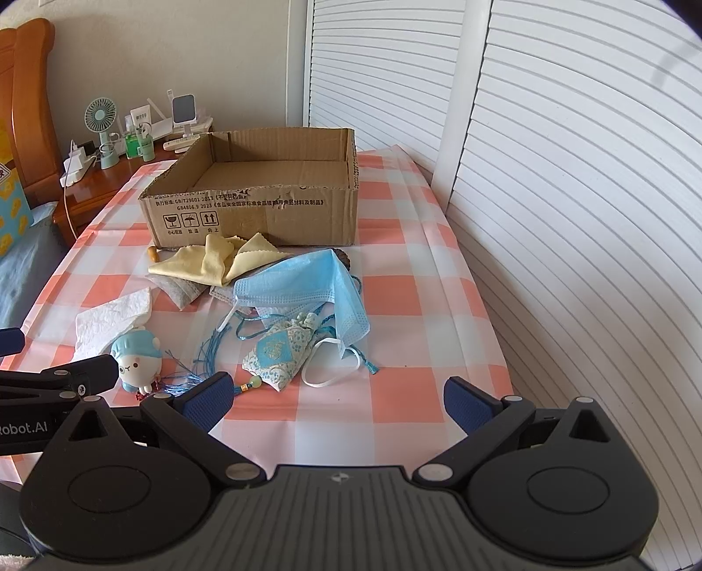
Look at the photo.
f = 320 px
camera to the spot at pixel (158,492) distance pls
4.5 cm
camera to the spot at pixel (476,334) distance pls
29.9 cm
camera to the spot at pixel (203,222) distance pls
34.3 cm
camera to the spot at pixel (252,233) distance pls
36.0 cm
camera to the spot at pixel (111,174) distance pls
67.2 cm
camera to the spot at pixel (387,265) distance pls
36.1 cm
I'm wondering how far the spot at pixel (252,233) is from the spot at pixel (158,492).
34.1 cm
